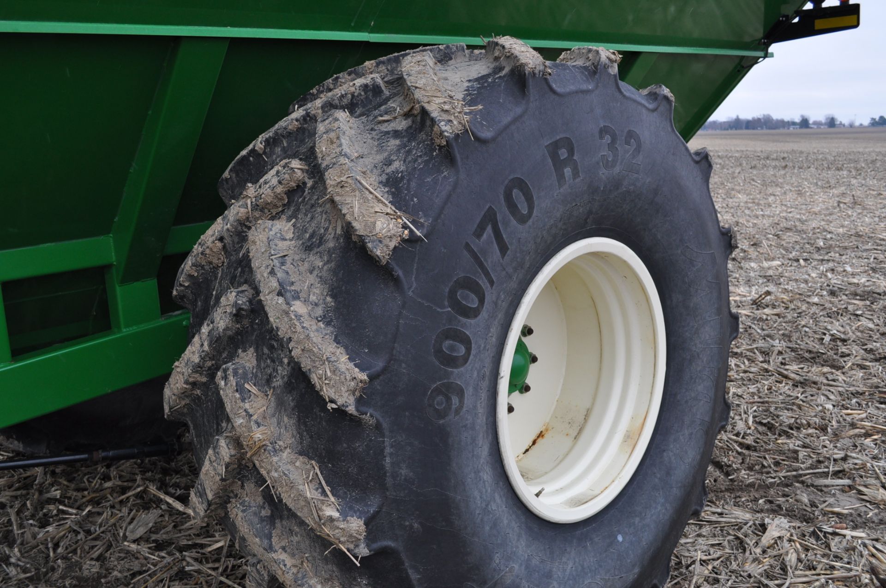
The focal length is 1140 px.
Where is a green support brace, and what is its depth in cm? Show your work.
Position in the image: (164, 156)
Edge pixels: (122, 296), (201, 39)
Size in the image = √((201 − 122)² + (296 − 39)²) = 269 px
True size ≈ 72.4 cm
Distance from the camera = focal length × true size ÷ size in the image = 1140 × 72.4 ÷ 269 = 306.8 cm
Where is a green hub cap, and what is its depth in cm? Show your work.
Position in the image: (519, 368)
Edge pixels: (516, 391), (522, 337)
Size in the image = √((522 − 516)² + (391 − 337)²) = 54 px
True size ≈ 16.8 cm
Distance from the camera = focal length × true size ÷ size in the image = 1140 × 16.8 ÷ 54 = 354.7 cm
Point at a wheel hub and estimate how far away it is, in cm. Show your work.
Position in the image: (581, 381)
Edge pixels: (554, 521), (605, 240)
Size in the image = √((605 − 554)² + (521 − 240)²) = 286 px
True size ≈ 89.8 cm
Distance from the camera = focal length × true size ÷ size in the image = 1140 × 89.8 ÷ 286 = 357.9 cm
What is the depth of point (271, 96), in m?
3.229
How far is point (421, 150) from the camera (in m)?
2.812
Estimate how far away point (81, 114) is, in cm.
288.3
